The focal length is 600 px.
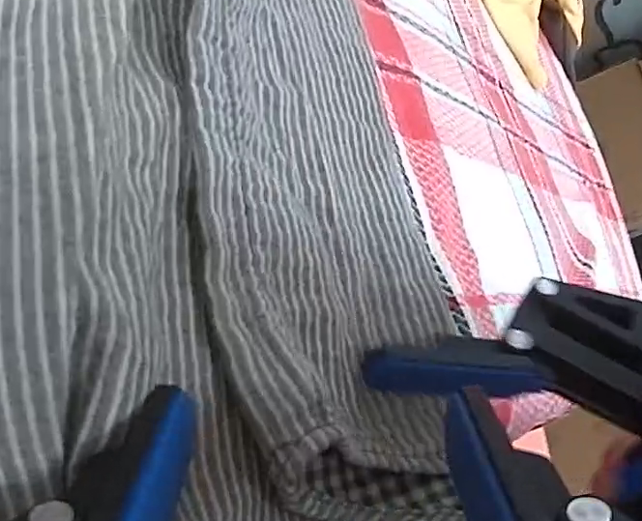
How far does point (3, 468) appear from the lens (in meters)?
0.09

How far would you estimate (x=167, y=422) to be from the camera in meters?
0.10

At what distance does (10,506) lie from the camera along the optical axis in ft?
0.30

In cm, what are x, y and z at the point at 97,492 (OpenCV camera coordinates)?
(-3.5, 3.6, 8.4)

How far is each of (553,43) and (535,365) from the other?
59.8 centimetres

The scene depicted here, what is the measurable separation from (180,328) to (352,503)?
0.06 meters

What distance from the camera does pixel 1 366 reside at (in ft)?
0.32

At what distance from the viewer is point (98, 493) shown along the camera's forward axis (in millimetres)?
84

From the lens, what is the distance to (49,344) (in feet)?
0.34

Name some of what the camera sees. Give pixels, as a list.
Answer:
- red plaid bedsheet (467,62)

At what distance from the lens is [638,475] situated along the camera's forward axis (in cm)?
15.7

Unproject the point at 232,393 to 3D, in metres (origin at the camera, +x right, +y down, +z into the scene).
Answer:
(-0.022, 0.033, 0.142)

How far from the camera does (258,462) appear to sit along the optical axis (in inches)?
5.60
